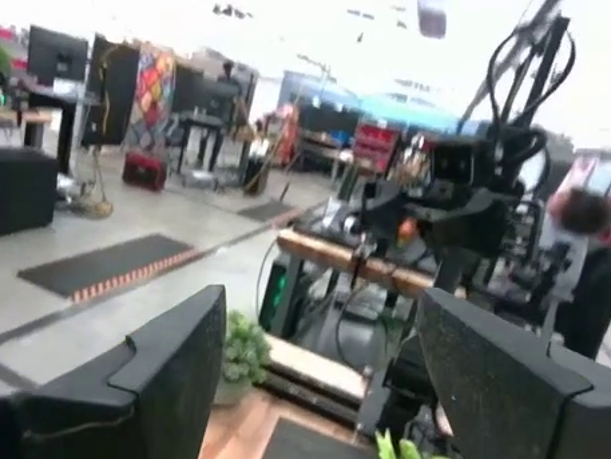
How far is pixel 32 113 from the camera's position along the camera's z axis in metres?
3.521

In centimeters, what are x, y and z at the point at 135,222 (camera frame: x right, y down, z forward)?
(-166.0, -6.5, 416.6)

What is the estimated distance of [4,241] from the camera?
301.8cm

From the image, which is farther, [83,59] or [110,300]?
[83,59]

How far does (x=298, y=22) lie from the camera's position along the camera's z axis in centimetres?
509.3

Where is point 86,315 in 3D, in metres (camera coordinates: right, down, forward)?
(-1.255, 0.489, 2.418)

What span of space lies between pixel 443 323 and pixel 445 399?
0.016m

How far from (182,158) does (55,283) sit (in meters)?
3.360

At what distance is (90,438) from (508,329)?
0.232ft

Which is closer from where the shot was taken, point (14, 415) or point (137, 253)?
point (14, 415)

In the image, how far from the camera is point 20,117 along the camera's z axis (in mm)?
3364

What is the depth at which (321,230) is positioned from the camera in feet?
6.650

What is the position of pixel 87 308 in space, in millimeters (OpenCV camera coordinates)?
(-1281, 463, 2484)

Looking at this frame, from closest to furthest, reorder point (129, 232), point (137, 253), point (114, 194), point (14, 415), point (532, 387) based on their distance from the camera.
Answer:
point (14, 415), point (532, 387), point (137, 253), point (129, 232), point (114, 194)

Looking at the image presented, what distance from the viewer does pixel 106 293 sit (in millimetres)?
2715

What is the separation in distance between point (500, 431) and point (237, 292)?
10.640ft

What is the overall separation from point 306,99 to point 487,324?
17.923 feet

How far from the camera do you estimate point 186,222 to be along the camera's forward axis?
14.988 ft

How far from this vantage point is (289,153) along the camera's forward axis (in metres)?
5.514

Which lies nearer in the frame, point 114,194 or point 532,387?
point 532,387

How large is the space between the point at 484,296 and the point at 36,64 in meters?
4.007

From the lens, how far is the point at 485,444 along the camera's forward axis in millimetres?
78

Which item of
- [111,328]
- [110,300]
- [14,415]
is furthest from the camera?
[110,300]
